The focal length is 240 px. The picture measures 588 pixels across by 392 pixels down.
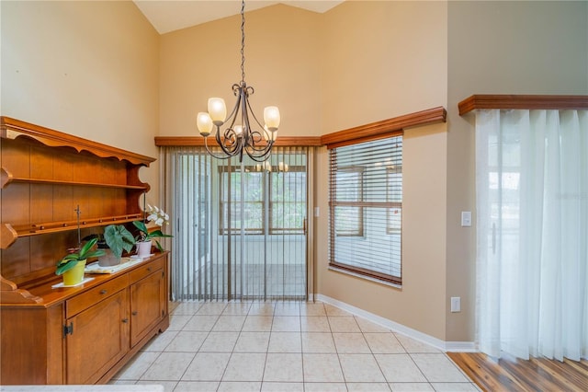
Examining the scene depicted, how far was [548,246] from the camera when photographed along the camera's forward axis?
86.7 inches

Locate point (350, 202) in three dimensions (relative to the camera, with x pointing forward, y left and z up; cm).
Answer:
(321, -75, -9)

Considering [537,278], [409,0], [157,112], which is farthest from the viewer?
[157,112]

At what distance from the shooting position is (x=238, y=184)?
349 centimetres

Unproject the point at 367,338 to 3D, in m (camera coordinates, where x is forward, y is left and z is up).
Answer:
(2.61, -0.78, -1.52)

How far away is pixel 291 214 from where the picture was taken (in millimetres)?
3504

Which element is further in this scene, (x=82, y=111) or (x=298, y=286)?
(x=298, y=286)

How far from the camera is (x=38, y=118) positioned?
1858 mm

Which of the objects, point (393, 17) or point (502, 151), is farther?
point (393, 17)

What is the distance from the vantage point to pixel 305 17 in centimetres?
346

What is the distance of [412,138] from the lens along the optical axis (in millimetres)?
2629

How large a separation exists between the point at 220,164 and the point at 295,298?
2.22 meters

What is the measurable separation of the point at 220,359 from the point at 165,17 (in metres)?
4.13

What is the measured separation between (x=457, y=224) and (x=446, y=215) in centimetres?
13

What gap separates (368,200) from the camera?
304 centimetres

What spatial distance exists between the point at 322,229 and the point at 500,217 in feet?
6.43

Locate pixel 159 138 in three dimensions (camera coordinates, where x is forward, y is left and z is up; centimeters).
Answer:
(338, 187, 80)

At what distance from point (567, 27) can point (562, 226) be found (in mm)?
1925

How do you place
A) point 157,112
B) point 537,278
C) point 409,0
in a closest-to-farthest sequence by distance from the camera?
point 537,278 < point 409,0 < point 157,112

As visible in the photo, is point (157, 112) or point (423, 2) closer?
point (423, 2)

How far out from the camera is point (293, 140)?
11.1 ft

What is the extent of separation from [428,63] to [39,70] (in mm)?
3424

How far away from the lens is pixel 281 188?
3.48m
